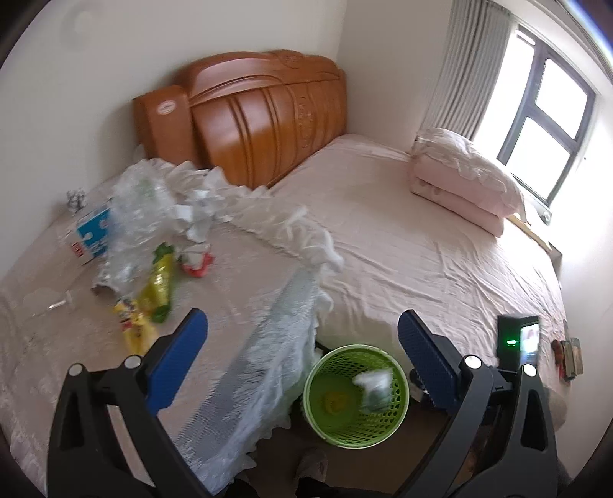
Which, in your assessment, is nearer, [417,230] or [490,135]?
[417,230]

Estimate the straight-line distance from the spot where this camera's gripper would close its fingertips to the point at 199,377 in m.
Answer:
0.18

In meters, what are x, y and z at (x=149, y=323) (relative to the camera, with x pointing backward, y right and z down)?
(-0.230, -0.184, 0.089)

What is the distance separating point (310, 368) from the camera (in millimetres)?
523

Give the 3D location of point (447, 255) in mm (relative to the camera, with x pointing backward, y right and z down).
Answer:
(-872, 620, 24)

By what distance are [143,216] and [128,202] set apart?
28mm

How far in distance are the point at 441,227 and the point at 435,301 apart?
0.47 meters

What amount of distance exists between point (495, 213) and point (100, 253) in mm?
1582

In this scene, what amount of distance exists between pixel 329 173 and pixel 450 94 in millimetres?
1452

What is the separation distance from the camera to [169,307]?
9.93 inches

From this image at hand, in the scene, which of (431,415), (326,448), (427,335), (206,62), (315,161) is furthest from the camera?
(315,161)

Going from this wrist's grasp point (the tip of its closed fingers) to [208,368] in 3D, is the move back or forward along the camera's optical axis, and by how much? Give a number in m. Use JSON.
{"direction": "forward", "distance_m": 0.095}

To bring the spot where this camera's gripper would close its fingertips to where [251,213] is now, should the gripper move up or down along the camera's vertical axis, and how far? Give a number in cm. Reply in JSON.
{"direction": "up", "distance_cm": 9.5}

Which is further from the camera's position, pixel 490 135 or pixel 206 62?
pixel 490 135

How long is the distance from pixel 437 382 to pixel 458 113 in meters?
2.25

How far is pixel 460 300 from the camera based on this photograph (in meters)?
0.72

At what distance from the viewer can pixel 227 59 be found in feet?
1.80

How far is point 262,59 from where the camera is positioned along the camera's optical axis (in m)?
0.67

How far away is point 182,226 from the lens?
12.39 inches

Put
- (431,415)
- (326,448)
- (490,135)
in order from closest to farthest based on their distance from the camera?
(326,448) < (431,415) < (490,135)

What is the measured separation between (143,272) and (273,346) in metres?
0.22

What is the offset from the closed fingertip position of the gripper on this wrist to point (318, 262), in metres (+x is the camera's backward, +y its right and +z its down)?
(-0.227, 0.025, -0.016)

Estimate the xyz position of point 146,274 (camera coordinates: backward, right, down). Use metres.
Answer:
(-0.292, -0.231, 0.037)

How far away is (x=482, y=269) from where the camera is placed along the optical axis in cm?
84.4

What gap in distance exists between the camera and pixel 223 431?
0.721 ft

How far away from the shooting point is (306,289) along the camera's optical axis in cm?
34.2

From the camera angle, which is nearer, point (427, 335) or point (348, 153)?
point (427, 335)
